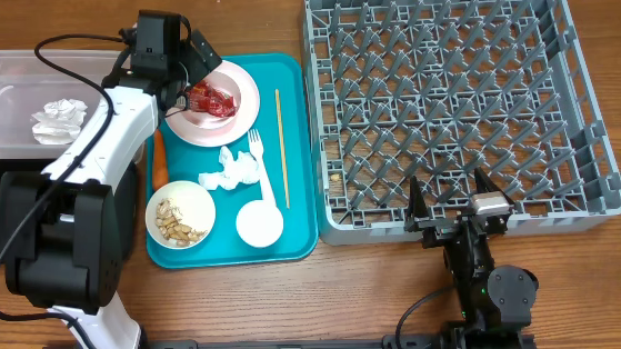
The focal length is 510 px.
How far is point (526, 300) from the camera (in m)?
0.584
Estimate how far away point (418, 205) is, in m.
0.708
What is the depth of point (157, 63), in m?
0.677
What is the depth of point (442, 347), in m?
0.698
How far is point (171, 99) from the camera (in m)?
0.664
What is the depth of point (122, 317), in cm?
63.0
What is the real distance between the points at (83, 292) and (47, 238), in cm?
6.8
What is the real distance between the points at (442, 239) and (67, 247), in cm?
48.2
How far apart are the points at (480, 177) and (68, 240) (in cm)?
56.5
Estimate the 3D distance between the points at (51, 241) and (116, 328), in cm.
17.6
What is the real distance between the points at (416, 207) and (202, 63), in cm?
38.6
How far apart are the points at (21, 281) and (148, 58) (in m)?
0.327
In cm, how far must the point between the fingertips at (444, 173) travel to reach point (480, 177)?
5.0
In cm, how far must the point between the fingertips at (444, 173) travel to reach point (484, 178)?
5.5
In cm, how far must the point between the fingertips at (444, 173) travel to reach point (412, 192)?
5.6
